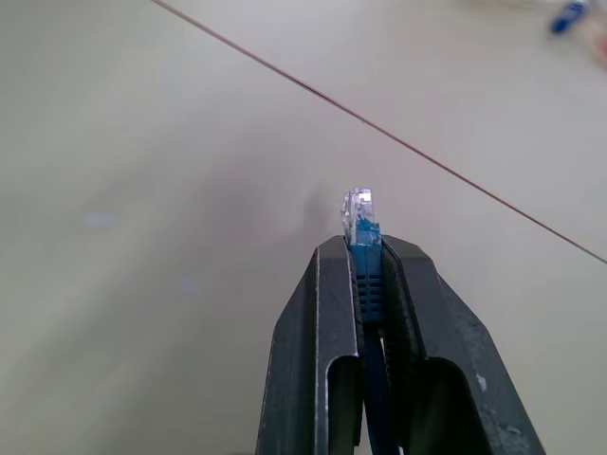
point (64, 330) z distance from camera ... 9.7cm
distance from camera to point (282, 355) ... 6.1cm
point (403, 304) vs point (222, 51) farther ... point (222, 51)
